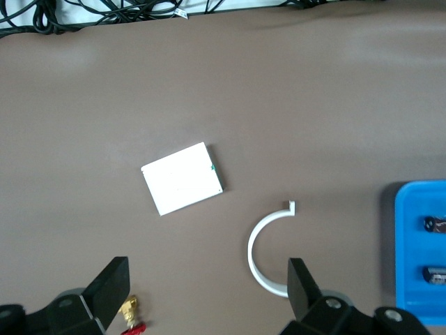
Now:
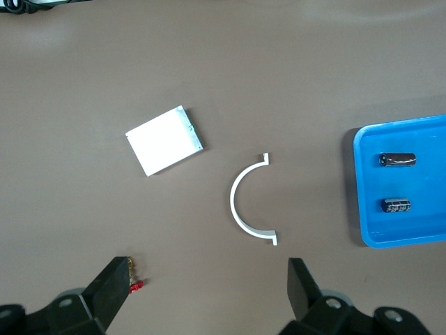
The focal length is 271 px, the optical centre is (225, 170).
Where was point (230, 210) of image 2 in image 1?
[246, 259]
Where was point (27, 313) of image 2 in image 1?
on the gripper
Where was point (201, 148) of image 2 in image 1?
[221, 190]
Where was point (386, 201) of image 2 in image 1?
[429, 270]
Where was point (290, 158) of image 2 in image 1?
[319, 209]
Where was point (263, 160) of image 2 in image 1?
[288, 208]
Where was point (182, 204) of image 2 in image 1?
[195, 247]
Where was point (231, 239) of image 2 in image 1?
[245, 291]
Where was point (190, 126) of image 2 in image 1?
[211, 165]
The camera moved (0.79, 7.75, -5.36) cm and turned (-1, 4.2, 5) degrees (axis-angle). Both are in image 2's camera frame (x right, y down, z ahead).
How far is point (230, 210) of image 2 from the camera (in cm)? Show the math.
Match in image 1: (246, 259)
Lens distortion: small
With the camera's turn undone = (246, 259) rotated by (1, -4.2, -5) degrees = (233, 252)
Disparity in y = 252 - 210 = 42 px
Pixels from centre = 252 - 170 = 82 px
Depth = (focal length * move down - pixels from centre * move ahead) / disparity = (271 * 7.75 - 82 * (-5.36)) / 42 = (2100.25 - (-439.52)) / 42 = 2539.77 / 42 = 60.5 cm
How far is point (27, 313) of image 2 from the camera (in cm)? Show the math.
Match in image 1: it moves with the camera, so can't triangulate
Estimated depth ~ 62.5 cm
